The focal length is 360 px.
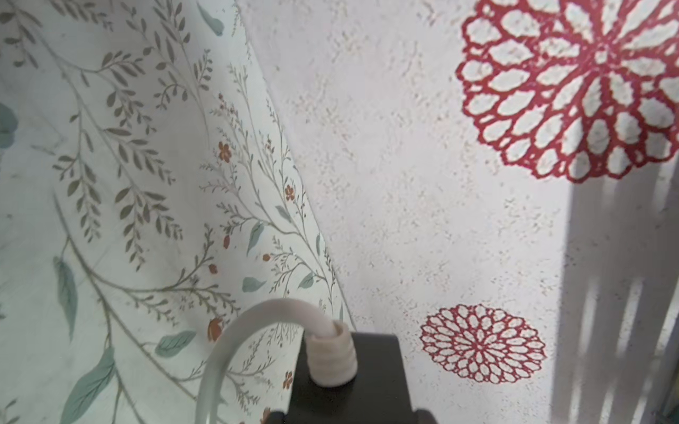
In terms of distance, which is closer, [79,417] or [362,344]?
[362,344]

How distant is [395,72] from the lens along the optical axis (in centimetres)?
31.5

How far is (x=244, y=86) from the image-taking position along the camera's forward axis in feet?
0.964

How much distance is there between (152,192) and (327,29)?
0.193 meters

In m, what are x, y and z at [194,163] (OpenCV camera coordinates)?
(-0.097, -0.030, 0.247)

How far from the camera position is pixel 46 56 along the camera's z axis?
176 mm

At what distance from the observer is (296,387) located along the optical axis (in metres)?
0.086

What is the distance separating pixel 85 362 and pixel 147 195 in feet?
0.289

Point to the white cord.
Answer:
(259,318)

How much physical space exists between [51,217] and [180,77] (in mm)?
112

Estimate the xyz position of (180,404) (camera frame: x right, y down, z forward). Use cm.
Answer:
(-10.0, 11.5, 22.6)

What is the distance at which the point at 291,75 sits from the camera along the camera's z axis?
343 mm

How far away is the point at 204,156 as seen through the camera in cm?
25.4

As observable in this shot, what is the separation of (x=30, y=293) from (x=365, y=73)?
0.895 ft

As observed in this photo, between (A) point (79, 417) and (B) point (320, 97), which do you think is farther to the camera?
(B) point (320, 97)

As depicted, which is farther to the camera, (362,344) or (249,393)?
(249,393)

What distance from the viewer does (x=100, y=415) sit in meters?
0.186

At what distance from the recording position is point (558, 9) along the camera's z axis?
0.825 ft
